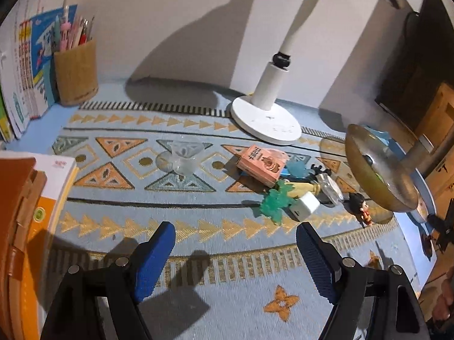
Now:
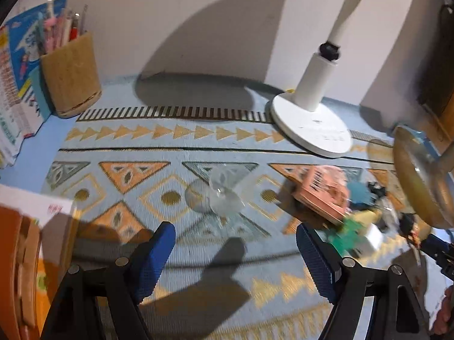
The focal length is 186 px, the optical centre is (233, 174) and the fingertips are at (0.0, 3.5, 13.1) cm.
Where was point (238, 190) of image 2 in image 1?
[194, 160]
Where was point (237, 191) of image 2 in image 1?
[194, 160]
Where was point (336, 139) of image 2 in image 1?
[285, 131]
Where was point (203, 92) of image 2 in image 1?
[178, 93]
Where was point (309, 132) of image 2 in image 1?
[261, 125]
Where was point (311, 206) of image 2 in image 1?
[250, 172]
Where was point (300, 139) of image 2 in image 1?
[252, 130]
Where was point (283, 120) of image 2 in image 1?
[238, 115]
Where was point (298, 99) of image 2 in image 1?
[255, 100]
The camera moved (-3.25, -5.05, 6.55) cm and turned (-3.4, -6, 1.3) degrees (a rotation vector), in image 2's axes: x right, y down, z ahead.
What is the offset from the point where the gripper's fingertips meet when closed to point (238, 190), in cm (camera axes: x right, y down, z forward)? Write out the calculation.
Same point in image 1: (194, 160)
Lens distortion: small
Corrected for the turn = (194, 160) rotated by (3.4, 6, -1.3) degrees = (213, 150)
Shift in y = 150 - 190 = -40 px
Pixels from centre = 150 - 174 = -24 px
Depth = (focal length × move down - pixels from centre × move ahead) / shift = (186 × (-5.05) - (-24) × 6.55) / (-40) = (-939.3 - (-157.2)) / (-40) = -782.1 / (-40) = 19.6 cm
Right of the camera = (x - centre x) × depth / focal length = (238 - 233) × 19.6 / 186 = 0.5 cm
Down from the camera = (y - centre y) × depth / focal length = (190 - 174) × 19.6 / 186 = 1.7 cm
Offset = (right, down, depth) - fingertips = (0.5, 1.7, 19.6) - (0.0, 3.5, 13.1) = (0.5, -1.8, 6.5) cm
Between the fingers? no
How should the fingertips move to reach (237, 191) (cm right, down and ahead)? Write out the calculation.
Same point in image 1: (194, 160)
Lens distortion: small
Corrected for the turn = (194, 160) rotated by (3.4, 6, -1.3) degrees = (213, 150)
Shift in y = 150 - 191 = -41 px
Pixels from centre = 150 - 174 = -24 px
Depth = (focal length × move down - pixels from centre × move ahead) / shift = (186 × (-5.05) - (-24) × 6.55) / (-41) = (-939.3 - (-157.2)) / (-41) = -782.1 / (-41) = 19.1 cm
Right of the camera = (x - centre x) × depth / focal length = (237 - 233) × 19.1 / 186 = 0.4 cm
Down from the camera = (y - centre y) × depth / focal length = (191 - 174) × 19.1 / 186 = 1.7 cm
Offset = (right, down, depth) - fingertips = (0.4, 1.7, 19.1) - (0.0, 3.5, 13.1) = (0.4, -1.8, 6.0) cm
Between the fingers? no
